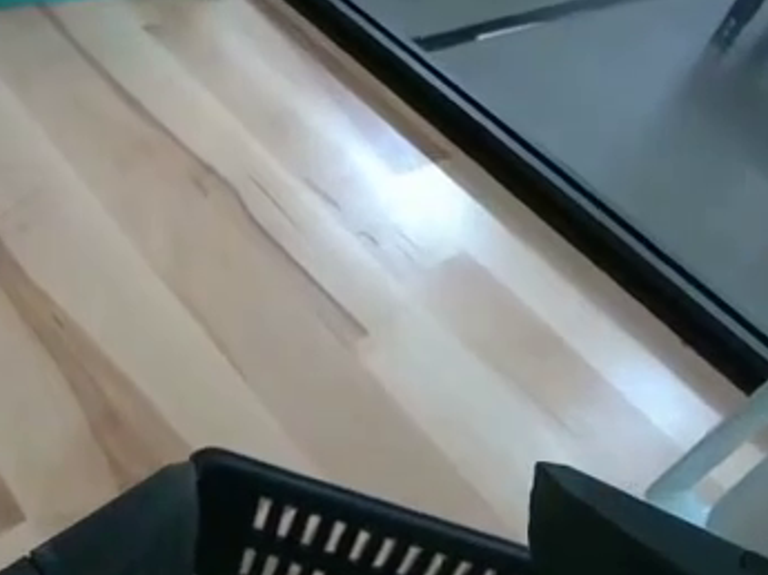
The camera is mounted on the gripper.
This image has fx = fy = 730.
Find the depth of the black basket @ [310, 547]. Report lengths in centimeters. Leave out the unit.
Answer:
20
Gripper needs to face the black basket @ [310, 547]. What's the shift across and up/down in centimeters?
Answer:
left 1, down 6
